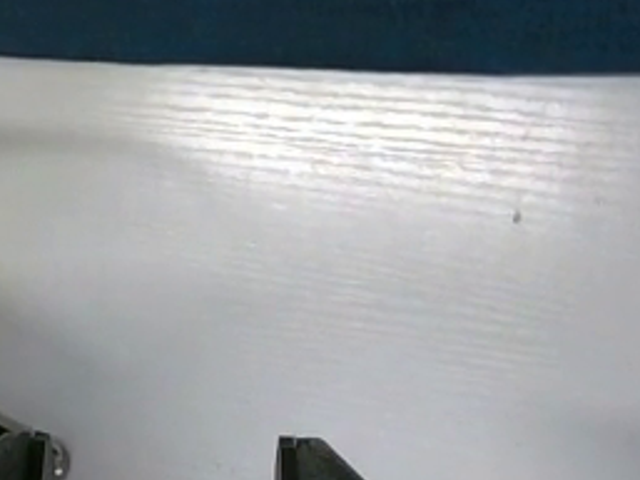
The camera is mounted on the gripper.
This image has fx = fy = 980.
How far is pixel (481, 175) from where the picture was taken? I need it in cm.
32.3

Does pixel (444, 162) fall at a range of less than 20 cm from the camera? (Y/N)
N

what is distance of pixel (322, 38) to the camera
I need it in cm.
34.0

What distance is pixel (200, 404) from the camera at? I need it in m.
0.364

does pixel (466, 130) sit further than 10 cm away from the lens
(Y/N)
Y

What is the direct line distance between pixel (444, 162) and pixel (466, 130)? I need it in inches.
0.5

